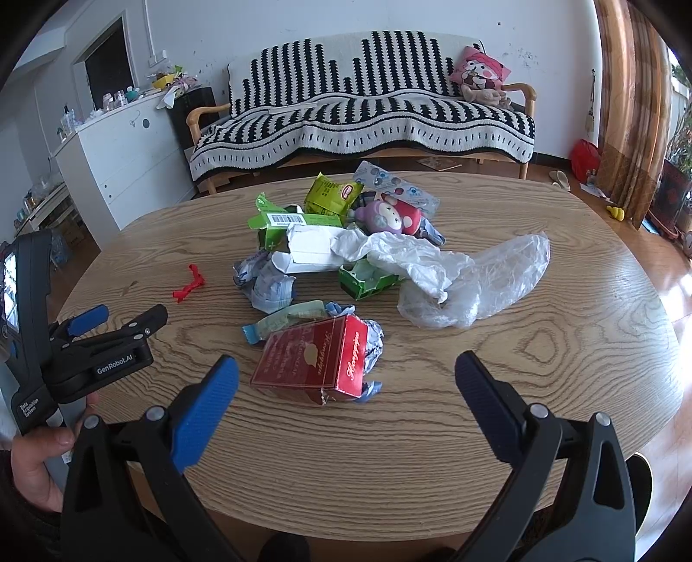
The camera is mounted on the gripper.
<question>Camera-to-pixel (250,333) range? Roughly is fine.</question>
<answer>24 centimeters.</answer>
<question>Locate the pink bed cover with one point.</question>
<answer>No pink bed cover in view.</answer>
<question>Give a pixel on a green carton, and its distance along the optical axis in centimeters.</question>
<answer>(299,221), 26 centimeters</answer>
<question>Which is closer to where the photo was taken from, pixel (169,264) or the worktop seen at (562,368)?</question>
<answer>The worktop seen at (562,368).</answer>
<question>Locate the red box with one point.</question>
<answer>(316,359)</answer>
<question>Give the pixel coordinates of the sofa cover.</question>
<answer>(368,104)</answer>
